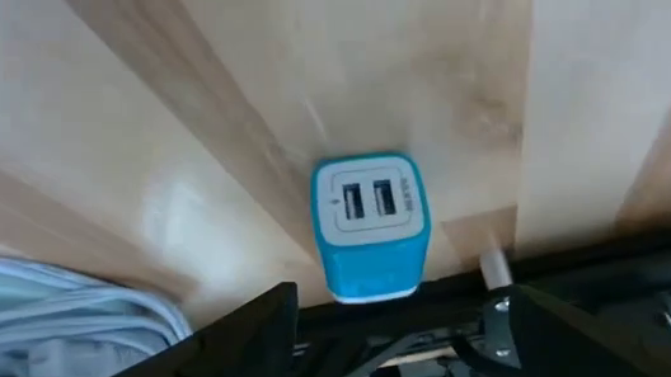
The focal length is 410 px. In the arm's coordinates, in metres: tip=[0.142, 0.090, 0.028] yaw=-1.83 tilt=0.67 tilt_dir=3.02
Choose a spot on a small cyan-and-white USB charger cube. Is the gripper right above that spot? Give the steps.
Small cyan-and-white USB charger cube: at (370, 205)
Going straight down, the gripper lands at: (397, 244)
Offset right in the image ≈ -0.007 m
Offset up in the image ≈ 0.004 m
Image right, in the arm's axes = (cos(yaw), sin(yaw)) = (cos(-1.83), sin(-1.83)) = (-0.256, -0.967)
Image up, in the arm's axes = (-sin(yaw), cos(yaw)) = (0.967, -0.256)
Move = offset right * image right + offset up * image up = -0.007 * (-0.256, -0.967) + 0.004 * (0.967, -0.256) = (0.006, 0.006) m
New position = tip + move = (0.142, 0.090) + (0.006, 0.006) = (0.148, 0.096) m
Length of the move = sqrt(0.006^2 + 0.006^2) = 0.008 m
Lined up (within 0.02 m)? 0.008 < 0.02, so yes
